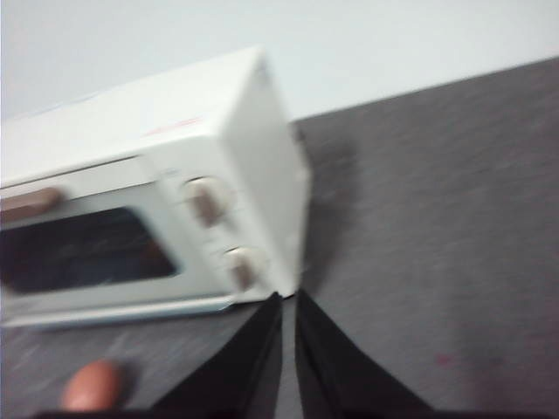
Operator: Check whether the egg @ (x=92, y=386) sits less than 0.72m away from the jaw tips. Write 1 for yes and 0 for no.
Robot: 1
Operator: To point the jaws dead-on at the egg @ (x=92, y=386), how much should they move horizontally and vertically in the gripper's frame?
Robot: 0.172m to the left, then 0.201m down
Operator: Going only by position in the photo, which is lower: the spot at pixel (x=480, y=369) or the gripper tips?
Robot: the spot at pixel (x=480, y=369)
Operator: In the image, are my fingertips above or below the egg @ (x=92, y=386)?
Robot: above
